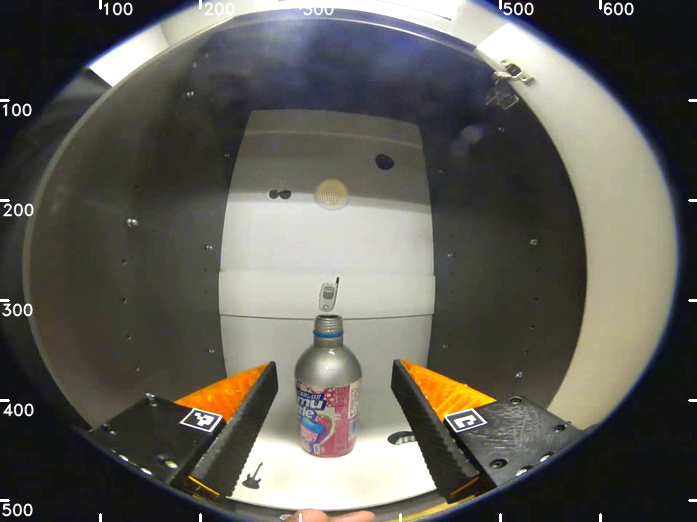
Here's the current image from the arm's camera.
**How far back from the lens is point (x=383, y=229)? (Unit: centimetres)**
about 35.3 cm

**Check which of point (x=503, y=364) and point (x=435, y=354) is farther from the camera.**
point (x=435, y=354)

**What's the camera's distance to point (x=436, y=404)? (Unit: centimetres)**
about 8.7 cm

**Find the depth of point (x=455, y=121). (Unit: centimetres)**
about 27.6 cm

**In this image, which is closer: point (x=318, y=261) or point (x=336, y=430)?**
point (x=336, y=430)

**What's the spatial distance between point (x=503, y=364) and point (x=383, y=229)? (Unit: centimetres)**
about 27.2 cm

